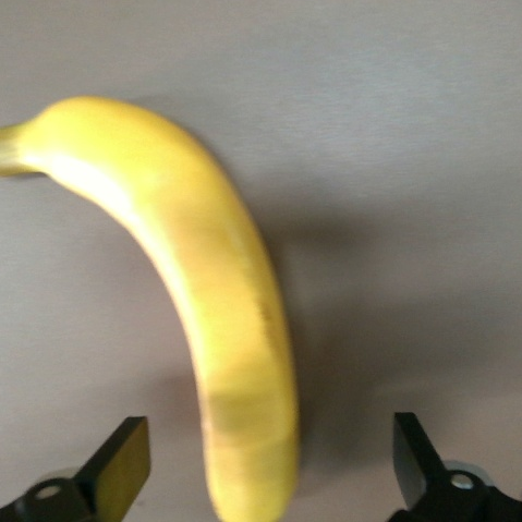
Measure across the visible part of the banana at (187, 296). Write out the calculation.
True size ≈ 15.8 cm
Endpoints: (54, 103), (297, 455)
Size in pixels = sqrt((297 - 54)^2 + (455 - 103)^2) = 428 px
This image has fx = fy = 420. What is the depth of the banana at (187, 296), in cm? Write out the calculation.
Depth = focal length * true size / size in pixels = 420 * 15.8 / 428 = 15.5 cm
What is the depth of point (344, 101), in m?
0.159
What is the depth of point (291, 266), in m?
0.174
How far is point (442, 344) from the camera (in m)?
0.176
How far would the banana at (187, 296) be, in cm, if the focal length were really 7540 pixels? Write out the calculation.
Depth = focal length * true size / size in pixels = 7540 * 15.8 / 428 = 278.3 cm
